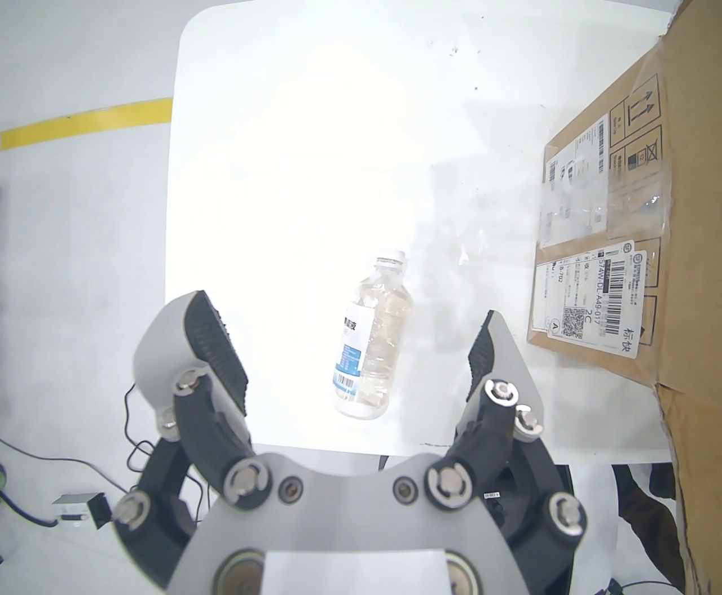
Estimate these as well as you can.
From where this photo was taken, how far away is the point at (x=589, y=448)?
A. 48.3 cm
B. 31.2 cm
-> B. 31.2 cm
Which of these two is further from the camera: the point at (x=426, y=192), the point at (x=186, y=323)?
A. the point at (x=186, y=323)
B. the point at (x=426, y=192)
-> B. the point at (x=426, y=192)
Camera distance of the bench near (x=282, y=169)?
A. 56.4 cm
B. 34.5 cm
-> B. 34.5 cm
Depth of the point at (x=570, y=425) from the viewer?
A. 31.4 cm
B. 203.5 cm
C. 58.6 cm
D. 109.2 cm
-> A. 31.4 cm
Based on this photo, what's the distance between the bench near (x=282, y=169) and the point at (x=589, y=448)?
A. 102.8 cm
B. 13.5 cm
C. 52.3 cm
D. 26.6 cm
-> C. 52.3 cm
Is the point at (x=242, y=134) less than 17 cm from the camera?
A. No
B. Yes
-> A. No
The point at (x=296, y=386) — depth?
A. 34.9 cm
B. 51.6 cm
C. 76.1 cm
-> A. 34.9 cm
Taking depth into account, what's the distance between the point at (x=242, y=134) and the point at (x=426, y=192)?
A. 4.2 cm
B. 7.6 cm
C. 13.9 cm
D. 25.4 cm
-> D. 25.4 cm
